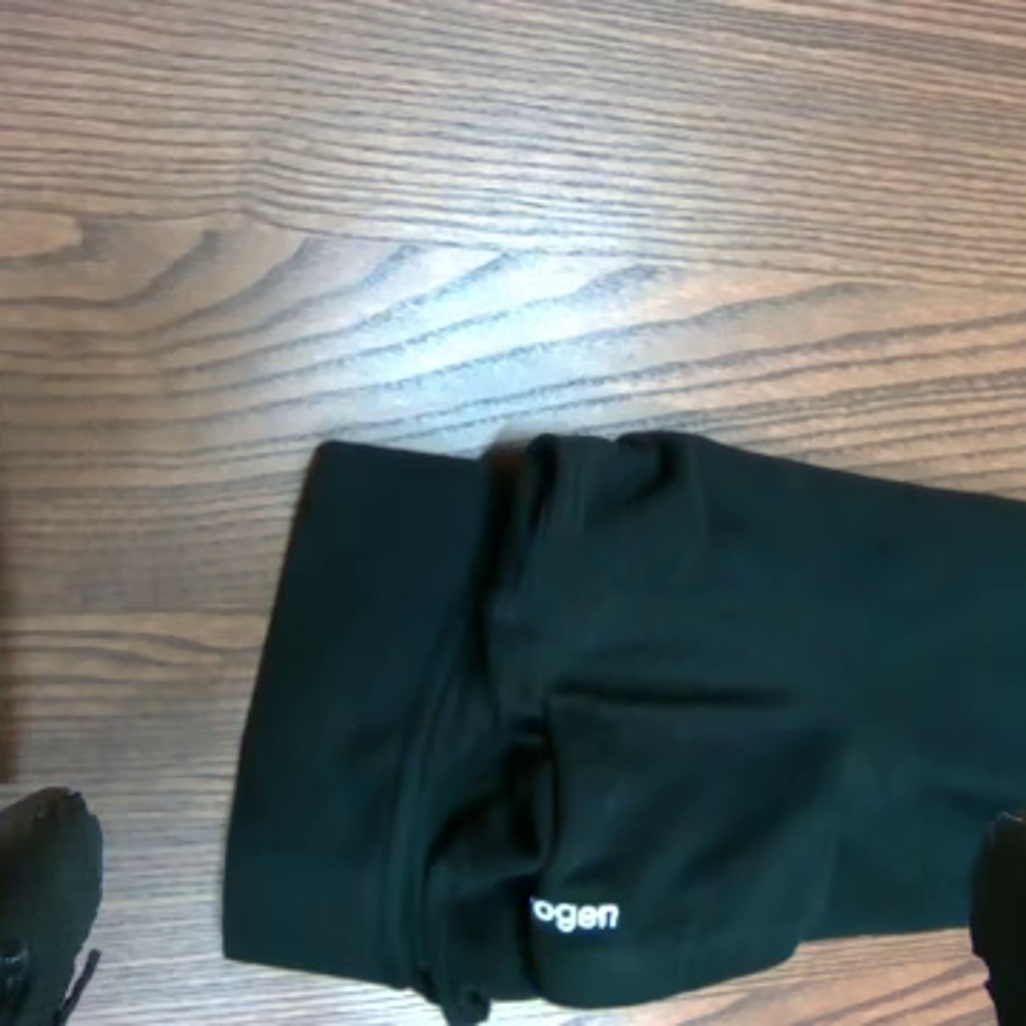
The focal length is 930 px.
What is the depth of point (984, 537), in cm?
35.9
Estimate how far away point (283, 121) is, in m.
0.29
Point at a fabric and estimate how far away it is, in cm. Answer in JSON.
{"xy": [682, 674], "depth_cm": 33.6}
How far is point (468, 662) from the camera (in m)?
0.32
